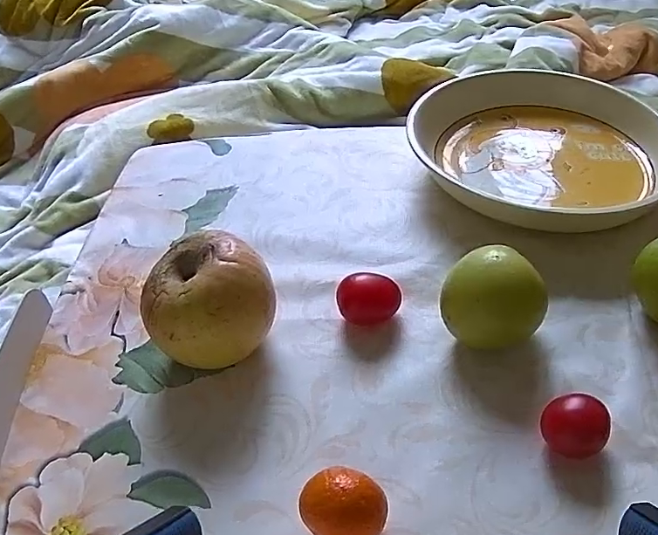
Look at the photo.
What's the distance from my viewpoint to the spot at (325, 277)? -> 388 mm
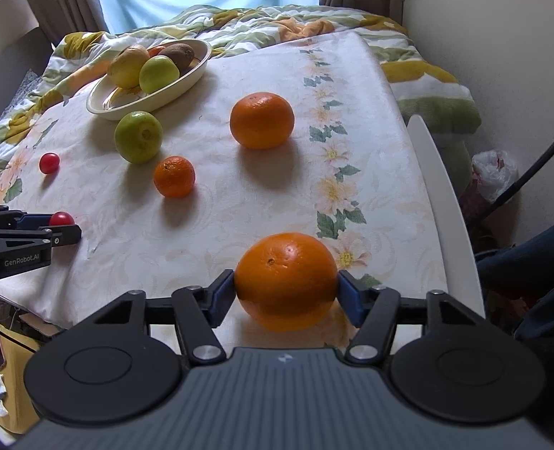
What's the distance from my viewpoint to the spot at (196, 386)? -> 46 mm
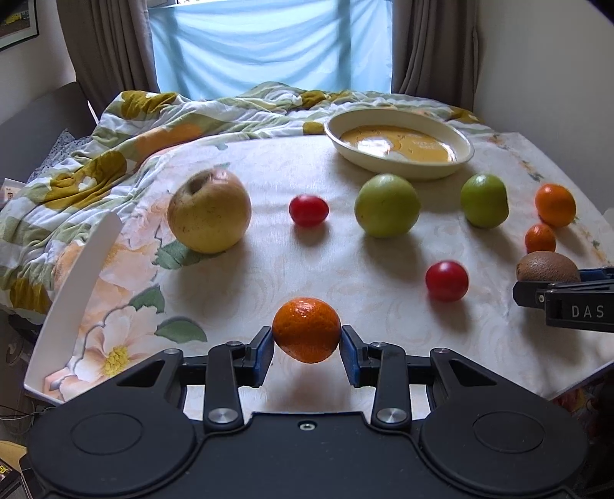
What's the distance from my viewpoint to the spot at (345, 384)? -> 158 mm
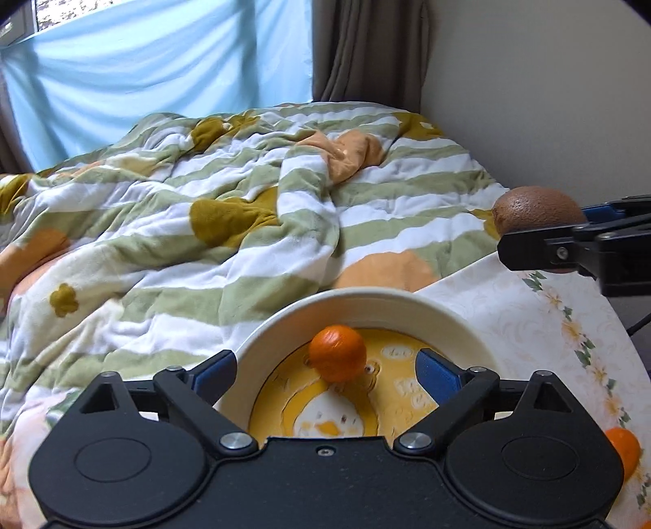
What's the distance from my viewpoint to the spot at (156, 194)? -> 554 mm
